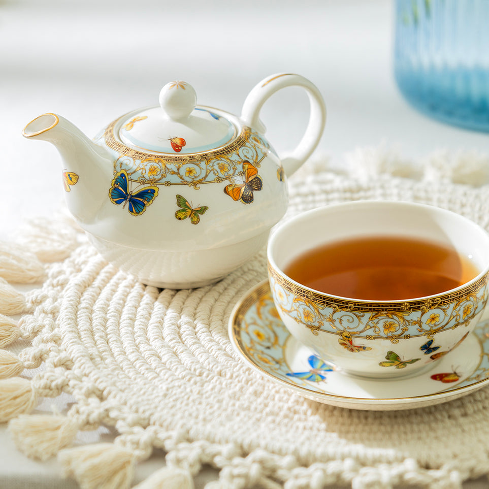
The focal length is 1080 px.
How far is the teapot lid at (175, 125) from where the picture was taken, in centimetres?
61
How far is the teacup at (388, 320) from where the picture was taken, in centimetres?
51
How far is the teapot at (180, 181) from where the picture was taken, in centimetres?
59
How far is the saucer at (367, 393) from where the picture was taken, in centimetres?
54
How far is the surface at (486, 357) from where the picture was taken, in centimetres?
57
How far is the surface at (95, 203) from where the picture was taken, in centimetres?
59
